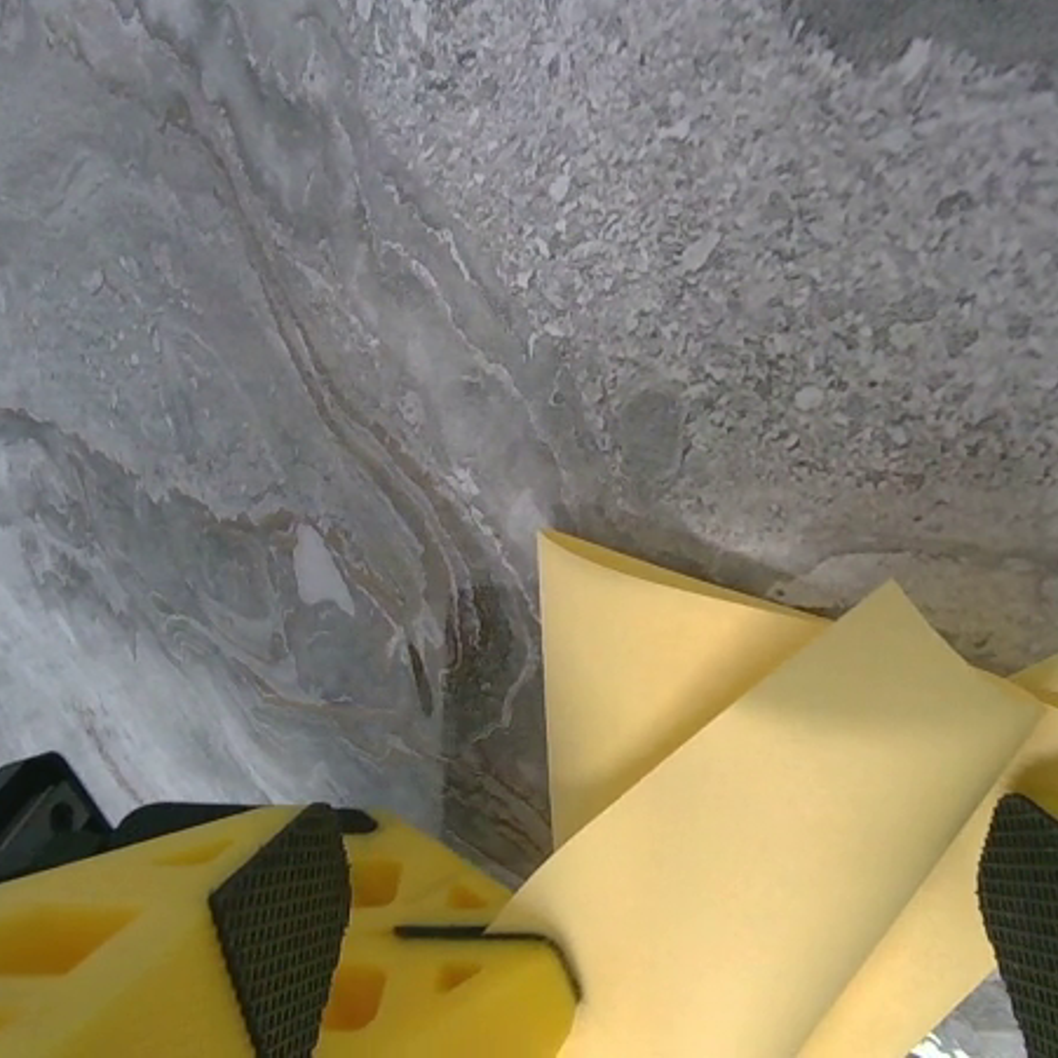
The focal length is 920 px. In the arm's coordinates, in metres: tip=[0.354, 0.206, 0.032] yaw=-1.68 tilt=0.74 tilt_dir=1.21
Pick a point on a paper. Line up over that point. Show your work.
Paper: at (777, 777)
Where the gripper would land: (740, 793)
Offset right in the image ≈ 0.005 m
Offset up in the image ≈ 0.004 m
Image right, in the arm's axes = (cos(yaw), sin(yaw)) = (cos(-1.68), sin(-1.68)) = (-0.109, -0.994)
Image up, in the arm's axes = (-sin(yaw), cos(yaw)) = (0.994, -0.109)
Move = offset right × image right + offset up × image up = 0.005 × (-0.109, -0.994) + 0.004 × (0.994, -0.109) = (0.003, -0.005) m
Target = tip + move = (0.354, 0.206) + (0.003, -0.005) = (0.357, 0.201) m
Distance to move = √(0.003² + (-0.005)²) = 0.006 m
Lined up to begin with (within 0.02 m)? 0.006 < 0.02, so yes
